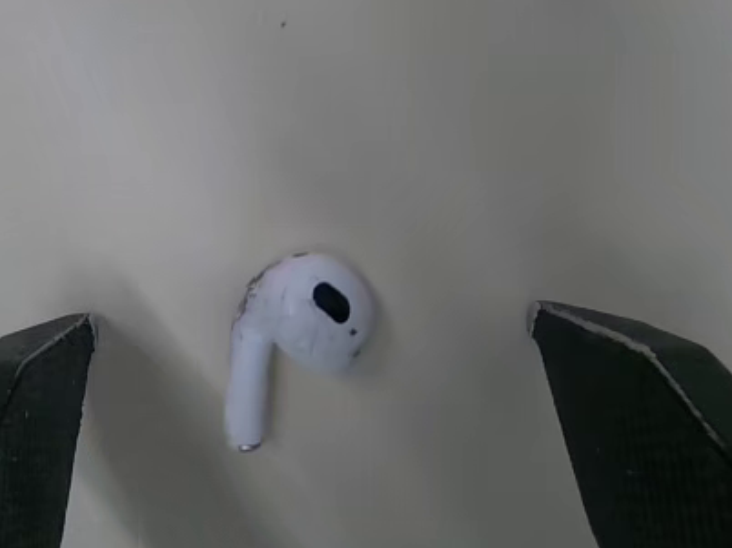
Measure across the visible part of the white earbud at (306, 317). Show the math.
True size ≈ 2.5 cm
Opposite edges: (226, 388), (358, 273)
Apparent size = √((358 − 226)² + (388 − 273)²) = 175 px
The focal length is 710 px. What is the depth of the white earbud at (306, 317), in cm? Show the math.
Depth = focal length × true size / apparent size = 710 × 2.5 / 175 = 10.1 cm
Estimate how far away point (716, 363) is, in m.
0.072
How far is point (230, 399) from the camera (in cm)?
10.3
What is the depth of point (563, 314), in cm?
8.8
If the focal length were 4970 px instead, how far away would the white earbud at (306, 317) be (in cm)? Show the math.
Depth = focal length × true size / apparent size = 4970 × 2.5 / 175 = 71.0 cm
